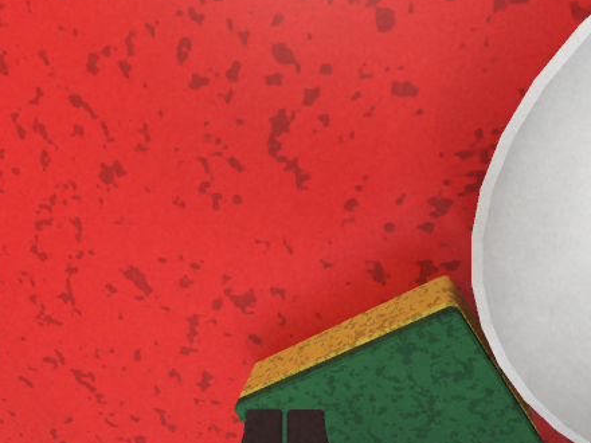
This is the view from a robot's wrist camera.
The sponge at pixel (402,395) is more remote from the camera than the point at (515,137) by 35 mm.
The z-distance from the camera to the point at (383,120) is 154 mm.
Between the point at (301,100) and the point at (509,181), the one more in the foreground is the point at (509,181).
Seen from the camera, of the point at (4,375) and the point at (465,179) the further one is the point at (4,375).
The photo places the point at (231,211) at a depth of 177 mm.
